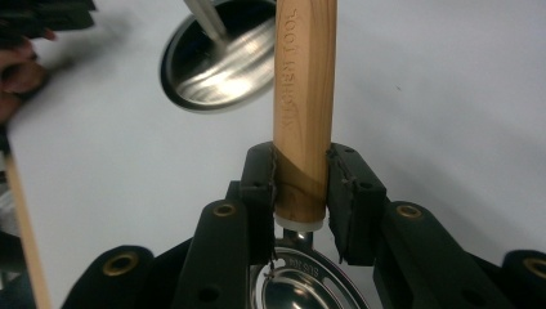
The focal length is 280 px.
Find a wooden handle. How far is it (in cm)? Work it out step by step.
Position in the image: (305, 16)
Edge pixels: (274, 110), (331, 112)
Size in pixels = sqrt((331 - 274)**2 + (112 - 110)**2) = 57 px
Actual size ~ 1.9 cm
Distance = focal length * actual size / size in pixels = 280 * 1.9 / 57 = 9.3 cm
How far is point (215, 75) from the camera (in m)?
0.253
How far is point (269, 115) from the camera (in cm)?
22.4
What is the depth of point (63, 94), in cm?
32.6
